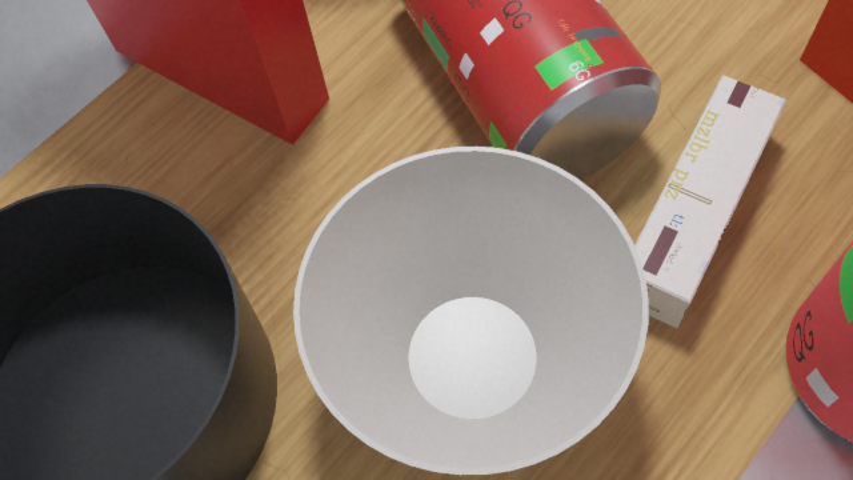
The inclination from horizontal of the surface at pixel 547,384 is 58°.
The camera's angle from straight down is 27°.
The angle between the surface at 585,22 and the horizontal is 21°.
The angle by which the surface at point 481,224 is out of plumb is 29°.
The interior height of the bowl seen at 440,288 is 57 mm.
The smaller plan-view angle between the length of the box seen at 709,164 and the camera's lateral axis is 60°.
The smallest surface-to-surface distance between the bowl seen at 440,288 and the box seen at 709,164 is 18 mm.
